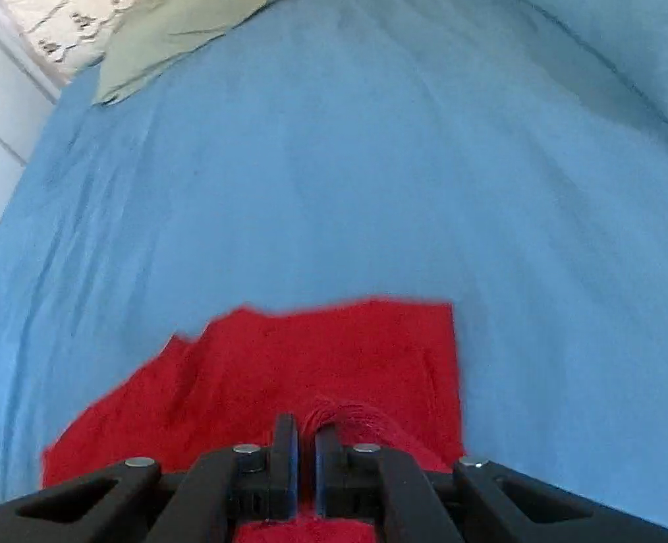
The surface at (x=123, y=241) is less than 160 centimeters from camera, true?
yes
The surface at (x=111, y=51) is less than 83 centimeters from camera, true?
no
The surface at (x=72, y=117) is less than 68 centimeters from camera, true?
no
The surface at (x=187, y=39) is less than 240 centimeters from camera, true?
yes
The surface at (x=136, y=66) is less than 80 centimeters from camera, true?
no
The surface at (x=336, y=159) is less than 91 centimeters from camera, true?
yes
